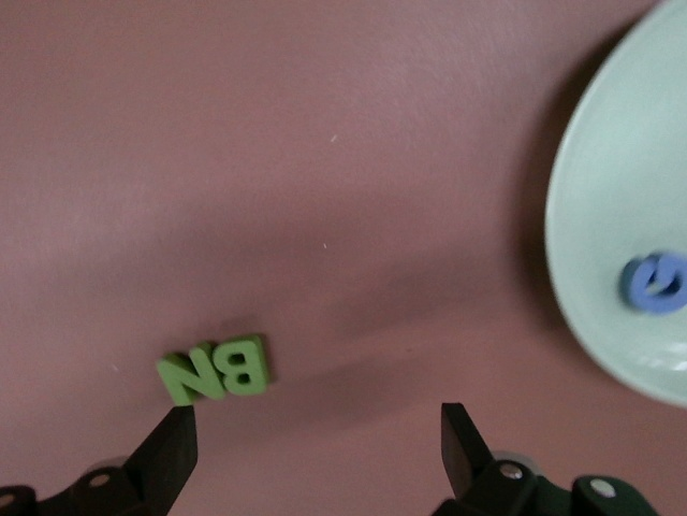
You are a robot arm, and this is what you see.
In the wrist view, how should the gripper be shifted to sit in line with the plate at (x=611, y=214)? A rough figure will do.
Right by 0.14 m / up by 0.08 m
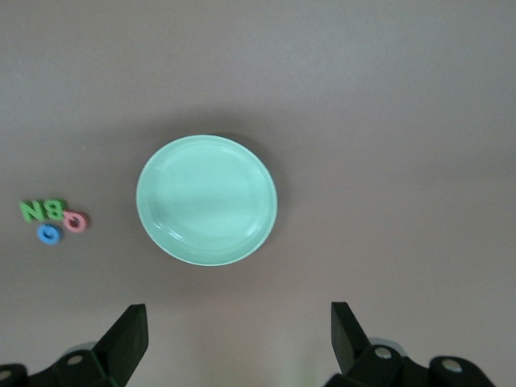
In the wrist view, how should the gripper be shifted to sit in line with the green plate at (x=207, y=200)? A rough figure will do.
Left by 0.06 m / up by 0.02 m
